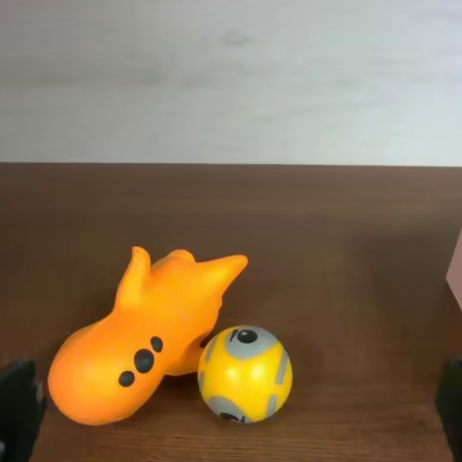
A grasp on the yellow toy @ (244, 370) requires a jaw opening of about 5.7cm.
